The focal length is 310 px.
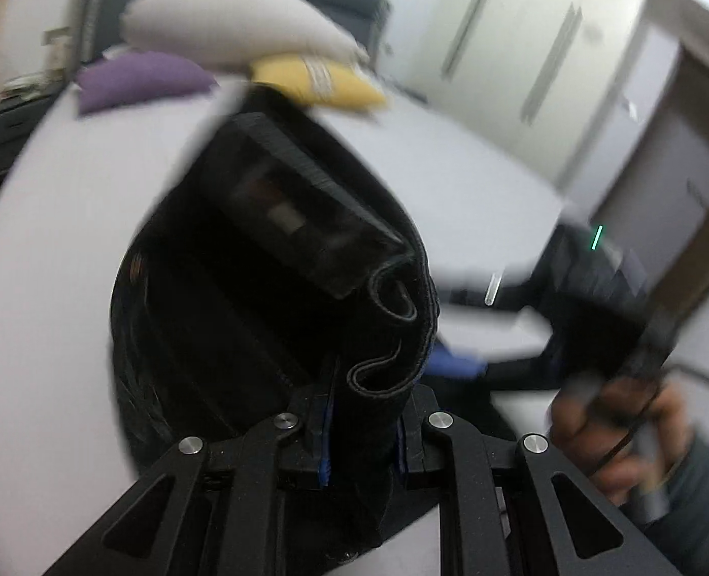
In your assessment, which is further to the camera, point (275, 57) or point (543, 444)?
point (275, 57)

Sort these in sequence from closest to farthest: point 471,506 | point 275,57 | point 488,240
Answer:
point 471,506, point 488,240, point 275,57

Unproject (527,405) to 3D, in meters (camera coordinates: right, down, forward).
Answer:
(0.224, 0.155, 0.344)

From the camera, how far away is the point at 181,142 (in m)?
0.562

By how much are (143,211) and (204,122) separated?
1.360ft

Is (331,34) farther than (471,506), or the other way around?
(331,34)

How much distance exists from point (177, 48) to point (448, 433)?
1.301 meters

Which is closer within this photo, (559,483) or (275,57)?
(559,483)

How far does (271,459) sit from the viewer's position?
65 millimetres

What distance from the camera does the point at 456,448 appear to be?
2.66 inches

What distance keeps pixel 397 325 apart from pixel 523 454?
51 mm

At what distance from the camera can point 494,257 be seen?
596mm

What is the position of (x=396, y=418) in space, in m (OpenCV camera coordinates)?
(0.011, 0.036, 0.081)

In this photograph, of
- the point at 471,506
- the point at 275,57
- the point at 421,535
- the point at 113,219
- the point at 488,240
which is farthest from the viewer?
the point at 275,57

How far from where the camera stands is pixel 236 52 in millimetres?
832

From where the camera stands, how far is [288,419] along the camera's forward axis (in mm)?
81

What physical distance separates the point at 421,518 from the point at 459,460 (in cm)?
24.0

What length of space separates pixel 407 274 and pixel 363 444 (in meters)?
0.053

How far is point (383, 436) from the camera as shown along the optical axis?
81mm

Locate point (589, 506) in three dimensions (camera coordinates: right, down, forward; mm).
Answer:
(52, 50, 42)

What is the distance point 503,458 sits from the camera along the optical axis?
0.067 metres

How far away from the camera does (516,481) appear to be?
0.199ft

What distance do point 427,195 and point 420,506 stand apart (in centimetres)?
63.3
